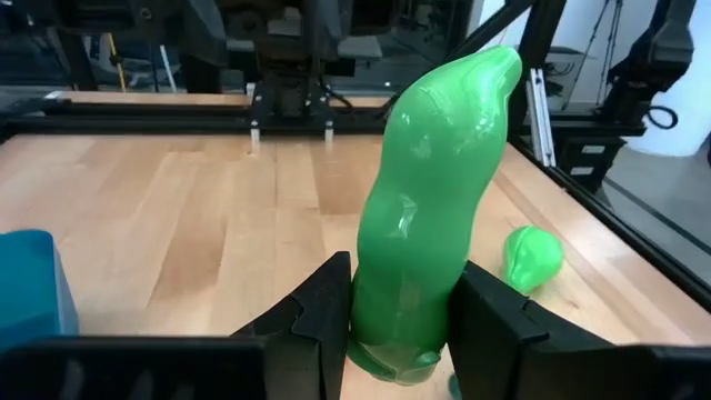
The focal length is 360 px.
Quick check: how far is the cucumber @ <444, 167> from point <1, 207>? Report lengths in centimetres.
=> 45.4
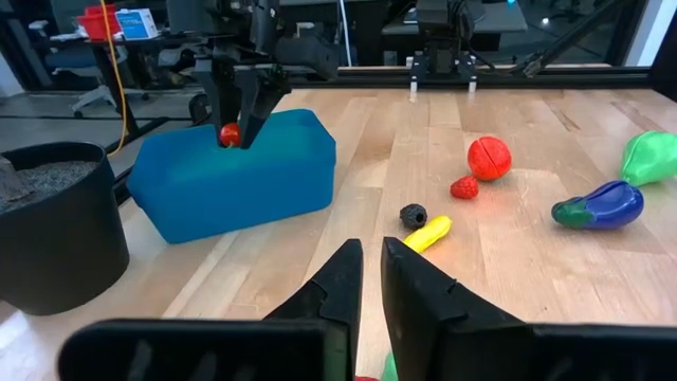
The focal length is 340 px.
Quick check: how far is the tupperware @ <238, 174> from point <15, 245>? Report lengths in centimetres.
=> 15.3
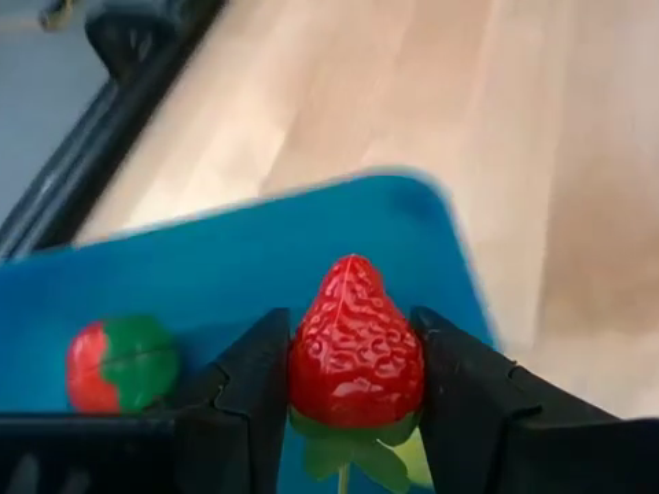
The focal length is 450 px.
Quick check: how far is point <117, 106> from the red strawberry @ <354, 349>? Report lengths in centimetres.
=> 26.5
